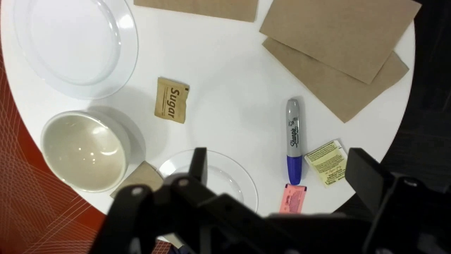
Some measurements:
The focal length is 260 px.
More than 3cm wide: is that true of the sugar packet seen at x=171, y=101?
Yes.
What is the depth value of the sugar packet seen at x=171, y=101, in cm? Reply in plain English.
The sugar packet seen at x=171, y=101 sits 38.9cm from the camera.
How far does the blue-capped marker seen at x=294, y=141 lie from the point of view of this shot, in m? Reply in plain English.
The camera sees the blue-capped marker seen at x=294, y=141 at a depth of 0.384m.
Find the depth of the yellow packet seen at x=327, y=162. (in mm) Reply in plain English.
The yellow packet seen at x=327, y=162 has a depth from the camera of 401mm.
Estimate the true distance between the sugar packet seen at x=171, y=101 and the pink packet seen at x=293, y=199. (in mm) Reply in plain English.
Going straight from the sugar packet seen at x=171, y=101 to the pink packet seen at x=293, y=199 covers 257mm.
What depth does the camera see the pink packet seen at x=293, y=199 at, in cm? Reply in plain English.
From the lens, the pink packet seen at x=293, y=199 is about 43.5cm away.
